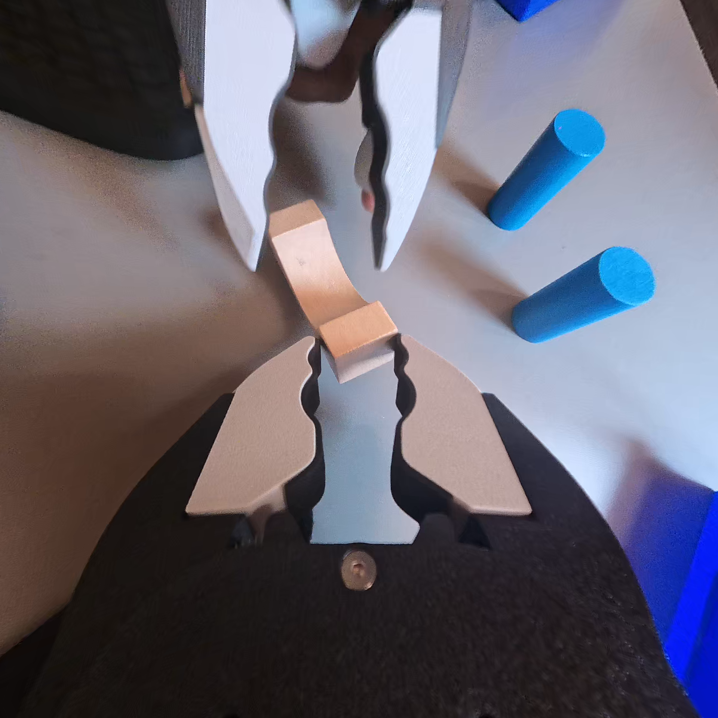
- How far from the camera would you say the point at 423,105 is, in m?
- 0.122 meters.
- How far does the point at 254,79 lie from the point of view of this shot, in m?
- 0.101 meters.
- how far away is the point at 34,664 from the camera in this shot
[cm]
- 11.1 centimeters.
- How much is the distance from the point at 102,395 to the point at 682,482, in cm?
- 33.5 centimeters.
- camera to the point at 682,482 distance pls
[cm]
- 18.6 centimeters.
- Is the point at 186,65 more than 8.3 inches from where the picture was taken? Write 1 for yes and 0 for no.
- 0
